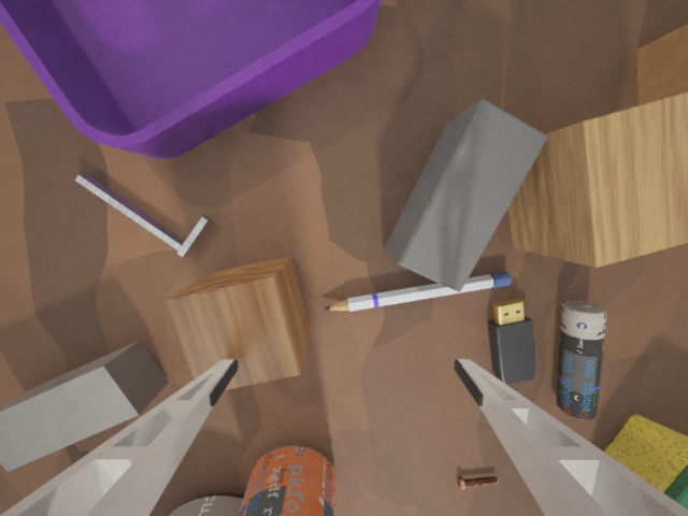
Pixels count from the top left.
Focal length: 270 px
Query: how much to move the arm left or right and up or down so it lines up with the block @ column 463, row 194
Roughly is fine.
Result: right 0.05m, up 0.07m
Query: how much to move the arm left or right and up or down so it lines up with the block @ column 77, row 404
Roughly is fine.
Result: left 0.13m, down 0.03m
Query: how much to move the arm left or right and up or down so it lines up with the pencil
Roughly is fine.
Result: right 0.04m, up 0.02m
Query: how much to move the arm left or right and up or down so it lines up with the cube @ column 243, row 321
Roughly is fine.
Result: left 0.04m, up 0.02m
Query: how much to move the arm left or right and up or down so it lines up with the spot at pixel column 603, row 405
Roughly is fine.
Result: right 0.17m, down 0.06m
